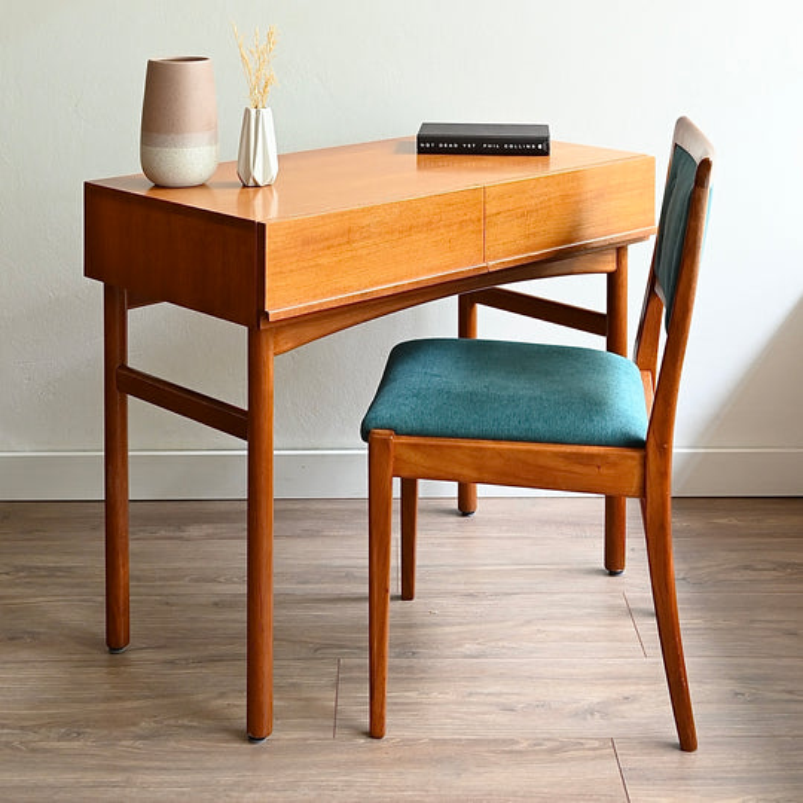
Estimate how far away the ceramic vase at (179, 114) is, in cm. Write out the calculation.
Opposite edges: (180, 57), (180, 188)
Real span ≈ 19.1 cm
Apparent span = 188 − 57 = 131 px
Focal length ≈ 1370 px
Depth = focal length × real span / apparent span = 1370 × 19.1 / 131 = 199.7 cm
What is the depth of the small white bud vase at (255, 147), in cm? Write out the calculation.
Opposite edges: (257, 107), (257, 187)
Real span ≈ 11.8 cm
Apparent span = 187 − 107 = 80 px
Depth = focal length × real span / apparent span = 1370 × 11.8 / 80 = 202.1 cm
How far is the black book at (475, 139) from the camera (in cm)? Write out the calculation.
Opposite edges: (416, 139), (551, 140)
Real span ≈ 23.0 cm
Apparent span = √((551 − 416)² + (140 − 139)²) = 135 px
Depth = focal length × real span / apparent span = 1370 × 23.0 / 135 = 233.4 cm
